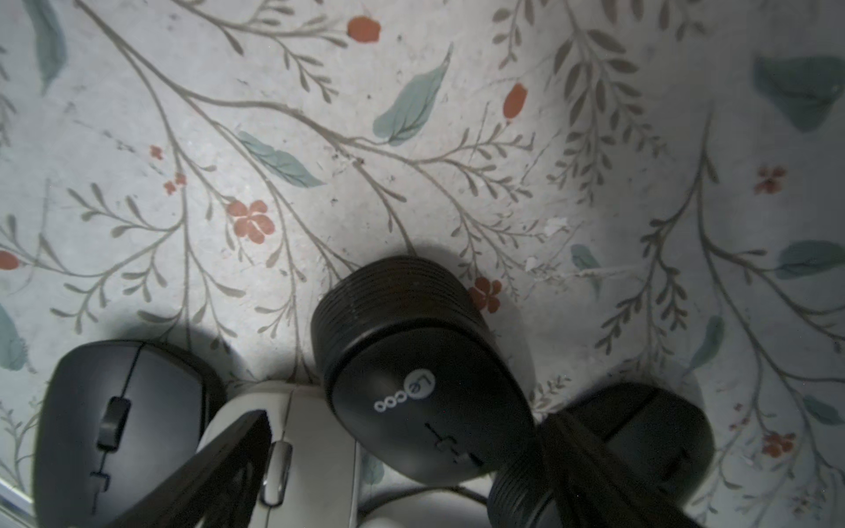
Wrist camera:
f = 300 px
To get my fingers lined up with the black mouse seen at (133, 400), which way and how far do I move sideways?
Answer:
left 9.7 centimeters
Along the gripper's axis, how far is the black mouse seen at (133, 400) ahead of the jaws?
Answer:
0.8 centimeters
